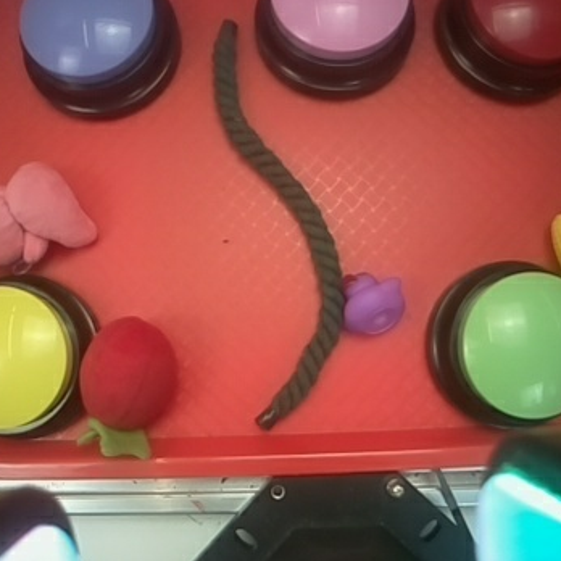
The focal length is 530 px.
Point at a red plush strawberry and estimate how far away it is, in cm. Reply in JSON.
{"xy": [129, 376], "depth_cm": 24.1}
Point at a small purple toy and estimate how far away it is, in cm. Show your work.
Location: (371, 307)
Endpoints: (345, 304), (405, 304)
Span in the image = 405 - 345 = 60 px
Real span ~ 3.0 cm
Depth = focal length * real span / span in the image = 530 * 3.0 / 60 = 26.5 cm
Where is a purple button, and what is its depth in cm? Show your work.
Location: (91, 23)
Endpoints: (20, 34), (174, 34)
Span in the image = 174 - 20 = 154 px
Real span ~ 7.7 cm
Depth = focal length * real span / span in the image = 530 * 7.7 / 154 = 26.5 cm
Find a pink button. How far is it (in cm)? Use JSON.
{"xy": [337, 2], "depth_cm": 25.0}
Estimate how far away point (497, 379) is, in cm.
24.2
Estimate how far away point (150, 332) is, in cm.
25.2
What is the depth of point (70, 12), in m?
0.251
